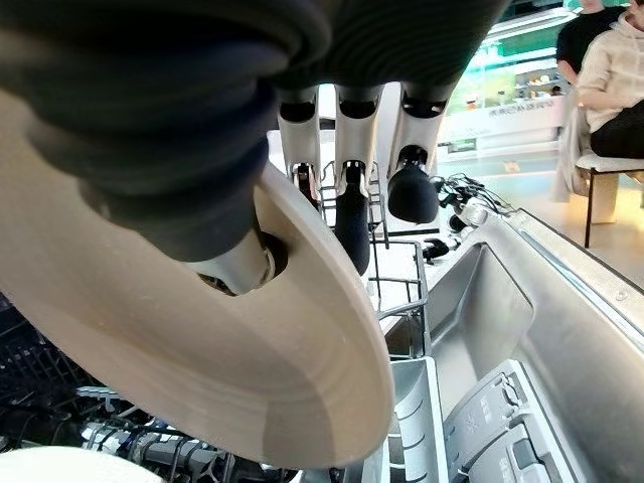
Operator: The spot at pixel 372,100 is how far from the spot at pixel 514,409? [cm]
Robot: Approx. 25.3 centimeters
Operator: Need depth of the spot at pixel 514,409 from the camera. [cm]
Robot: Approx. 24.4 centimeters
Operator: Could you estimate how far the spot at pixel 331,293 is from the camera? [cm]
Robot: Approx. 10.0 centimeters
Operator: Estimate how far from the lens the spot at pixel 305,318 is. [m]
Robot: Approx. 0.119 meters
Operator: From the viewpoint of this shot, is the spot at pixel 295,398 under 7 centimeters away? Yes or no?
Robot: No
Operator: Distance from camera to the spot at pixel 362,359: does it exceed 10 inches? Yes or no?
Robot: No
